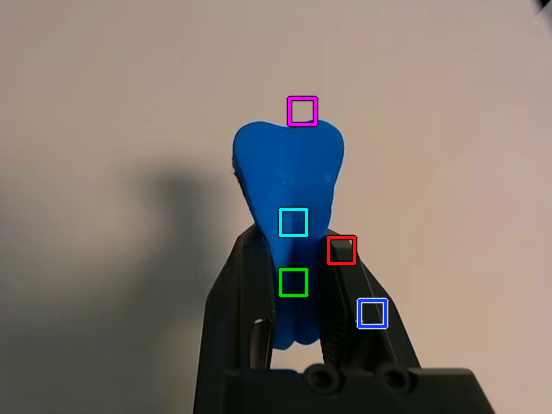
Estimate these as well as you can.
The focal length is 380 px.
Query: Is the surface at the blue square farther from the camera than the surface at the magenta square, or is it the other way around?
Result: The surface at the magenta square
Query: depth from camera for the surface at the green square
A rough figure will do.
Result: ~0.13 m
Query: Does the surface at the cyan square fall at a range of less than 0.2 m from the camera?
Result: Yes
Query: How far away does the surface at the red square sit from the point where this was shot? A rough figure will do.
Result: ~0.11 m
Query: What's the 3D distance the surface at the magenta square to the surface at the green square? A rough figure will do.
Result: ~0.16 m
